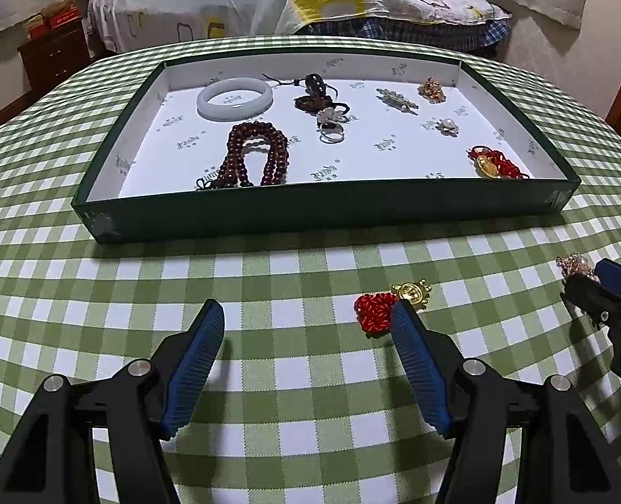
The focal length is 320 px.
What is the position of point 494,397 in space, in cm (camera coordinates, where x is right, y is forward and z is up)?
(4.7, 6.5, -3.8)

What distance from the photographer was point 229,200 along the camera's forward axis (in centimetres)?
14.5

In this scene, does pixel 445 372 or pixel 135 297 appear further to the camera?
pixel 135 297

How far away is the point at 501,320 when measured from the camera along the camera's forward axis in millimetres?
144

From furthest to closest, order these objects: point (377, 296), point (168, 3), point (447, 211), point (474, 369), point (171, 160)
1. point (168, 3)
2. point (171, 160)
3. point (447, 211)
4. point (377, 296)
5. point (474, 369)

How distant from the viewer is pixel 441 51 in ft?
1.49

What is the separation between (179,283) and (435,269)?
0.445 feet

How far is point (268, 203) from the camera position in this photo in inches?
5.95

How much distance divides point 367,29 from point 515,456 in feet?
2.50

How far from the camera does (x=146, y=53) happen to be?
16.63 inches

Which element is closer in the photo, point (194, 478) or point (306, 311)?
point (194, 478)

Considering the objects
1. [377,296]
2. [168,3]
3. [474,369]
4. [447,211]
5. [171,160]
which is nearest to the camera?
[474,369]

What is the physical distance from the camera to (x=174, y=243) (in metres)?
0.17

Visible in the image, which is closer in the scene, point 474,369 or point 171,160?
point 474,369

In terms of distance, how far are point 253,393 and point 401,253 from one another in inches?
4.14

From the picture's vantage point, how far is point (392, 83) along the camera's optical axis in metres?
0.30

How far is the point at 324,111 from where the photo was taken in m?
0.23

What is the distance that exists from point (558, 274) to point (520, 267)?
0.03m

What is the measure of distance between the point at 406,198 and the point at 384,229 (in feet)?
0.08

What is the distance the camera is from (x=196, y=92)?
0.27 metres

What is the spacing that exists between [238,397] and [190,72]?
0.30 metres

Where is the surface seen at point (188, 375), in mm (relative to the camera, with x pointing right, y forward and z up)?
(-34, 80, -36)

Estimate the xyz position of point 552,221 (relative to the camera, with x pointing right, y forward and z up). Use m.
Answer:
(0.185, 0.189, 0.019)
